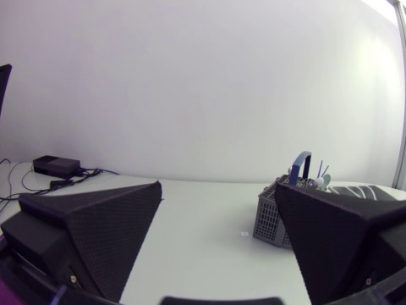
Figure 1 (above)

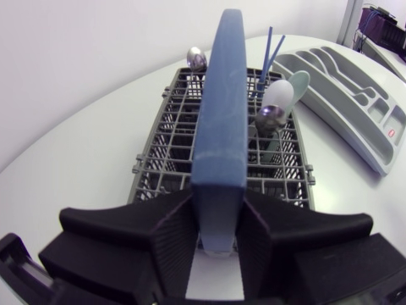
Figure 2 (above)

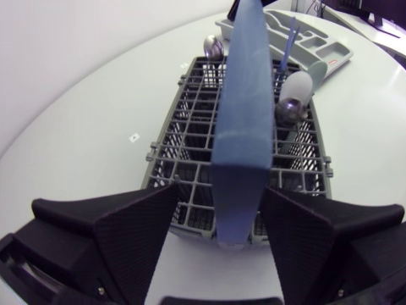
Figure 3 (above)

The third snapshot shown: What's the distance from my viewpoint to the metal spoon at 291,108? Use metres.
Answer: 0.165 metres
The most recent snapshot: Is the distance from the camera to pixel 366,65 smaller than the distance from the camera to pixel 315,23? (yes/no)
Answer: Yes
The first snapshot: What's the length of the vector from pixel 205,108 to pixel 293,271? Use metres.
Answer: 0.647 metres
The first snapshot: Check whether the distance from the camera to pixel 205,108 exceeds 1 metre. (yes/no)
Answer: No
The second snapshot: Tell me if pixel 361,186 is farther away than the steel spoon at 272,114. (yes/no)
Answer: Yes
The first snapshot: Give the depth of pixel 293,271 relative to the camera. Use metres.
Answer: 0.309 metres
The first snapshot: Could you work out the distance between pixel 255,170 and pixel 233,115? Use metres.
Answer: 0.263 metres
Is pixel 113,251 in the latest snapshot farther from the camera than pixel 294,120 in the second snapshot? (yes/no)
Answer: No
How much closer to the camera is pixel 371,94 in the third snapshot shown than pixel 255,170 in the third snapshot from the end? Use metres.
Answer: 0.499 metres
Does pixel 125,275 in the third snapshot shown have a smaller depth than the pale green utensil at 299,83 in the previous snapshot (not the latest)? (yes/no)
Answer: Yes
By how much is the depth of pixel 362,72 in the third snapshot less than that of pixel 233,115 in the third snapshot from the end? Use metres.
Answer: 0.389 metres
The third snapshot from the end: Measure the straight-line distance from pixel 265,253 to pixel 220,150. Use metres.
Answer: 0.495 metres
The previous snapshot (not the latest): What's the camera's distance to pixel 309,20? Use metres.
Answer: 0.690 metres
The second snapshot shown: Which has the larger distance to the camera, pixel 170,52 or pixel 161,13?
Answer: Pixel 170,52
